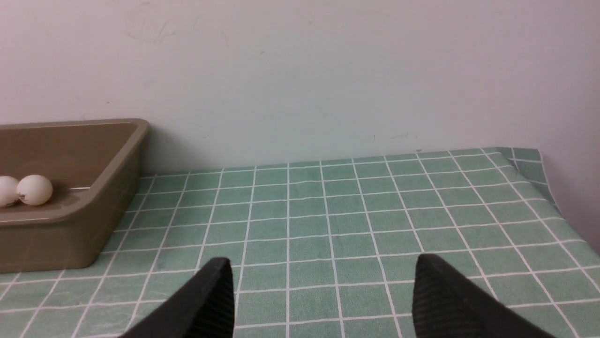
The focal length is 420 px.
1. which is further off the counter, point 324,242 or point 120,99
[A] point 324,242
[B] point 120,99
B
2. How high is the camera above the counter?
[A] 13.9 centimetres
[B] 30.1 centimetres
B
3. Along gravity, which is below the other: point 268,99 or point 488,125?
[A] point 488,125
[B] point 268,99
A
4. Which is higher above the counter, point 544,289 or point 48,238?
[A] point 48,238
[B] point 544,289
A
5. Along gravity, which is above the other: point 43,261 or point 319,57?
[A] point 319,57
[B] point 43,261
A
